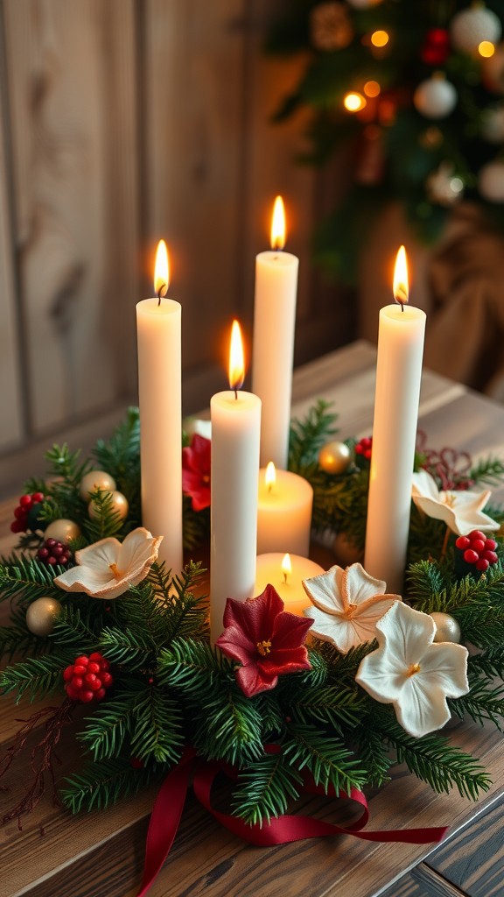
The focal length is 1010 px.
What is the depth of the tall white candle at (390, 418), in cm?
80.9
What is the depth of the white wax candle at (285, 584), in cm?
83.0
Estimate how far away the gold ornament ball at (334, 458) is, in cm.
98.0
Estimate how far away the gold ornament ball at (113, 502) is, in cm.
89.2
